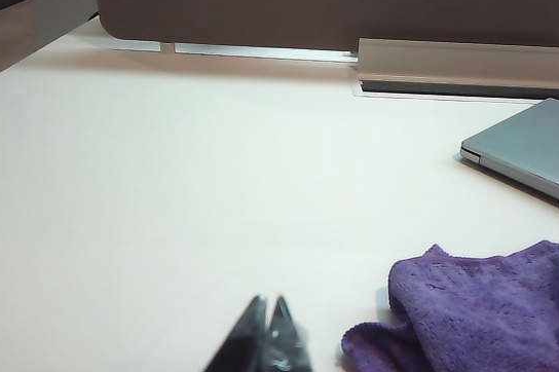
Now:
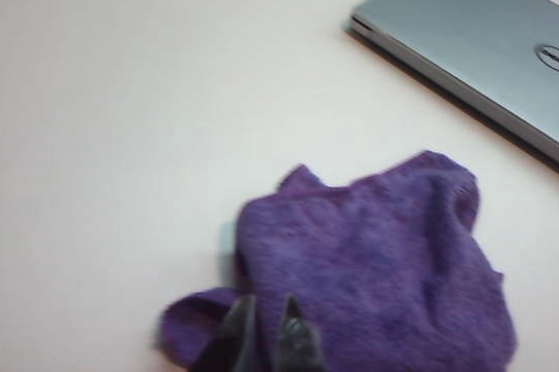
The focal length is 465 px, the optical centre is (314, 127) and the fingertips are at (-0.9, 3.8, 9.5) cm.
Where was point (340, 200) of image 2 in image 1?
[472, 271]
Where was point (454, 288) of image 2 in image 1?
out of view
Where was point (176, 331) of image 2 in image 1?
[353, 353]
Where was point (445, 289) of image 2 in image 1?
out of view
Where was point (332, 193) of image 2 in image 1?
[464, 263]
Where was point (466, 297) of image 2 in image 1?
out of view
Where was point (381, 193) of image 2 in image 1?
[508, 271]
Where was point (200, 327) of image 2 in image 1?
[372, 351]
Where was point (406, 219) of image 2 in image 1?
[533, 288]
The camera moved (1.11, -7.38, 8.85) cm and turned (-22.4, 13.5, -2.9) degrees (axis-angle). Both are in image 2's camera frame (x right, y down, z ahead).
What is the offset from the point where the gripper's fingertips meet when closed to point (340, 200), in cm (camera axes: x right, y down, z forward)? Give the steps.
Match in image 1: (472, 271)
Lens distortion: small
With the camera's turn undone = (472, 271) rotated by (22.4, -13.5, 2.9) degrees = (349, 86)
Shift in y = 86 − 200 = -114 px
Pixels from centre = 86 − 127 = -41 px
Depth = (focal length × move down − pixels from centre × move ahead) ÷ shift = (465 × (-7.38) − (-41) × 8.85) ÷ (-114) = (-3431.7 − (-362.85)) ÷ (-114) = -3068.85 ÷ (-114) = 26.9 cm
Right of the camera = (x − centre x) × depth ÷ focal length = (340 − 314) × 26.9 ÷ 465 = 1.5 cm
Down from the camera = (y − centre y) × depth ÷ focal length = (200 − 127) × 26.9 ÷ 465 = 4.2 cm
From the fingertips = (right, down, depth) − fingertips = (1.5, 4.2, 26.9) − (-0.9, 3.8, 9.5) = (2.4, 0.4, 17.4) cm
Is that point where the fingertips would close? no
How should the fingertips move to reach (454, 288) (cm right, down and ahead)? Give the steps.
Match in image 1: out of view, so can't triangulate
Estimated depth ≈ 23.4 cm
Right of the camera = (x − centre x) × depth ÷ focal length = (454 − 314) × 23.4 ÷ 465 = 7.0 cm
Down from the camera = (y − centre y) × depth ÷ focal length = (288 − 127) × 23.4 ÷ 465 = 8.1 cm
From the fingertips = (right, down, depth) − fingertips = (7.0, 8.1, 23.4) − (-0.9, 3.8, 9.5) = (7.9, 4.3, 13.9) cm
Is that point where the fingertips would close? no
